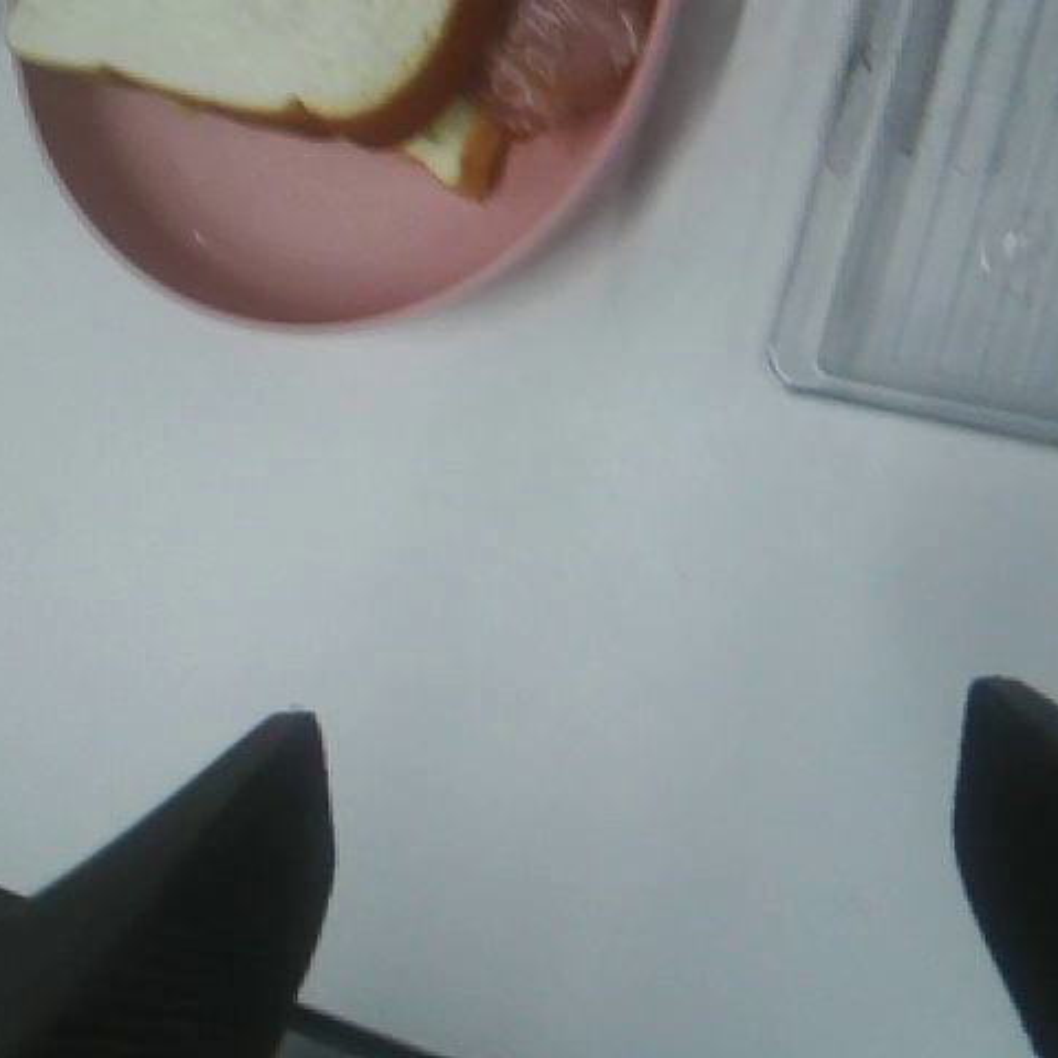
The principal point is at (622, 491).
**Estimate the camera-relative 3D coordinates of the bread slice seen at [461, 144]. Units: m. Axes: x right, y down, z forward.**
(-0.043, -0.094, 0.300)

